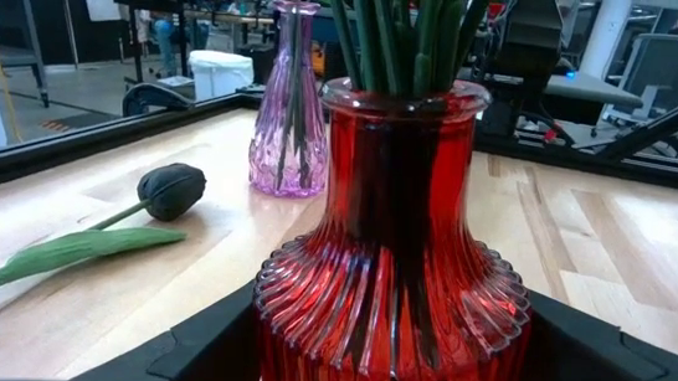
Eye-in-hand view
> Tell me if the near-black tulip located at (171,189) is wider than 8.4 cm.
No.
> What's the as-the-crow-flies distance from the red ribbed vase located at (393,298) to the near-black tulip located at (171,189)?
23.4 cm.
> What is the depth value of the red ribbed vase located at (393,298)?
7.0 cm.
